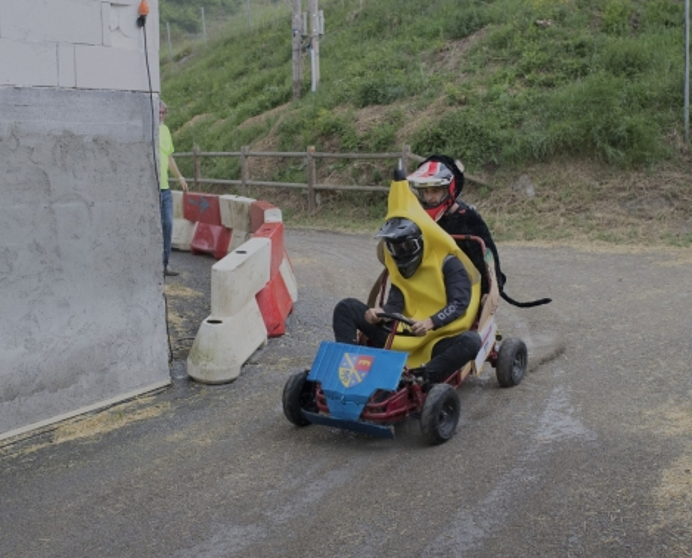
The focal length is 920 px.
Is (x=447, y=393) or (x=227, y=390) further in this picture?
(x=227, y=390)

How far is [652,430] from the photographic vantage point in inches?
241

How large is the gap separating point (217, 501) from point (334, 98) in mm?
18137

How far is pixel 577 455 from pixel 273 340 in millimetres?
4044

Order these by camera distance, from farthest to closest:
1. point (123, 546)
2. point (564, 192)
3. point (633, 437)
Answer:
point (564, 192) > point (633, 437) > point (123, 546)

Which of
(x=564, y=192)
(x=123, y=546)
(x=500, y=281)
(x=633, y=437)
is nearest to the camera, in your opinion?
(x=123, y=546)

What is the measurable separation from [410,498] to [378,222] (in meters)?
13.2

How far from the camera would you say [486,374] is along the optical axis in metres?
7.74

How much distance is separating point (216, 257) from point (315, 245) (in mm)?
2089

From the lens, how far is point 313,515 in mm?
5038

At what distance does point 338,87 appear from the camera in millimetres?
22963

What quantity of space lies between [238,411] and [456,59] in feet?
53.9

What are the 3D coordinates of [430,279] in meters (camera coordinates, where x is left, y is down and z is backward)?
(-0.63, 0.01, -6.88)

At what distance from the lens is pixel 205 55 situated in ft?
116

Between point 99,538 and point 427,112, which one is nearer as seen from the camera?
point 99,538

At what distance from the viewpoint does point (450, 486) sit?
5.37 m

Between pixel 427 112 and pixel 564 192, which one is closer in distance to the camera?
pixel 564 192

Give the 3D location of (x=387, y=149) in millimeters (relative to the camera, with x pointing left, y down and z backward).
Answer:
(-876, -2731, -19558)

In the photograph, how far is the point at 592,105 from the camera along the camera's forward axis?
58.4 ft

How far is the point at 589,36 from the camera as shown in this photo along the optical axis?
799 inches

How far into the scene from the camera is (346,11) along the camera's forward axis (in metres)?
29.2

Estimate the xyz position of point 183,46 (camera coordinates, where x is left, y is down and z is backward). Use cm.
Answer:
(680, -975, -3921)

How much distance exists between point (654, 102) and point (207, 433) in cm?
1391
